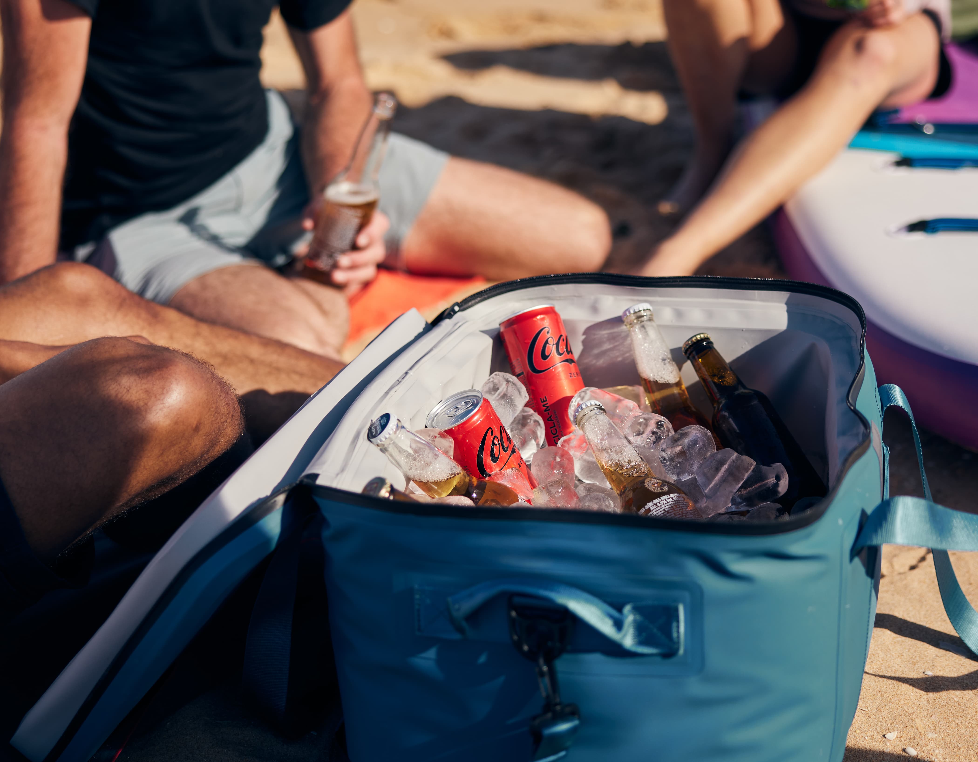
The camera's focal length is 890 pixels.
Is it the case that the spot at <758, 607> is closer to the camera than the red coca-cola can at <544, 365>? Yes
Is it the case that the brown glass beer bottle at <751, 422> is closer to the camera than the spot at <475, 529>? No
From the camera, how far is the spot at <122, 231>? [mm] 1211
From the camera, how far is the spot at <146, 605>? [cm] 65.1
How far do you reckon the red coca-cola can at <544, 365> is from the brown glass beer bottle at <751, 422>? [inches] 7.6
